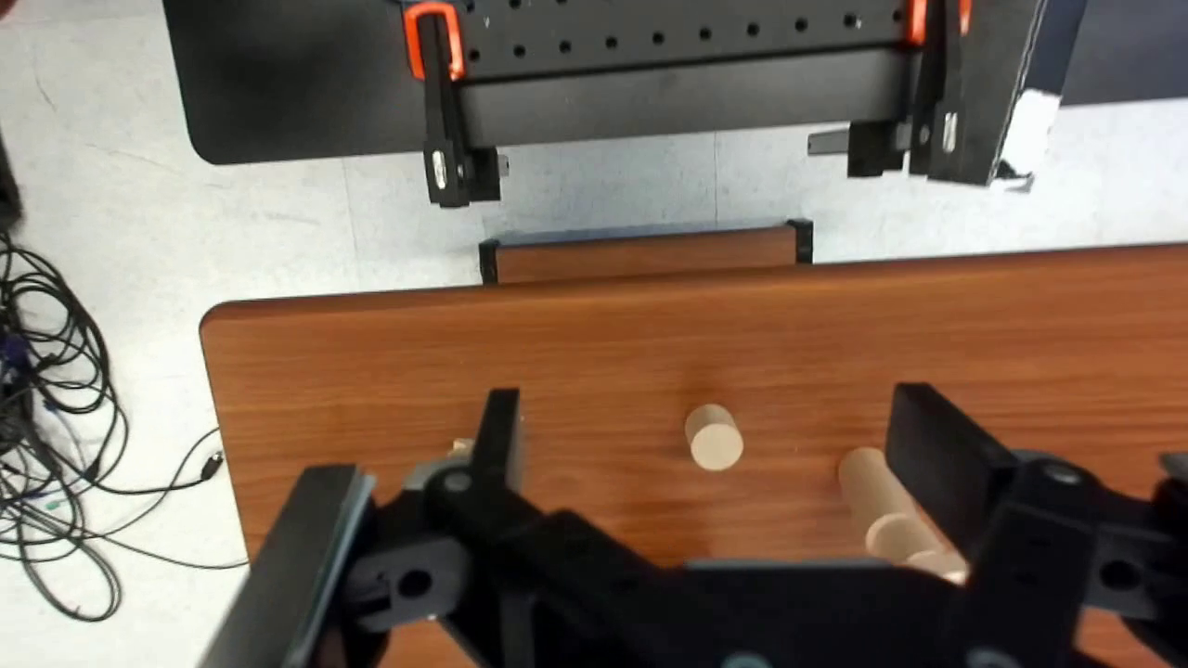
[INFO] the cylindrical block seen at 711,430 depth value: 0.38 m
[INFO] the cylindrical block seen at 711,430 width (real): 0.03 m
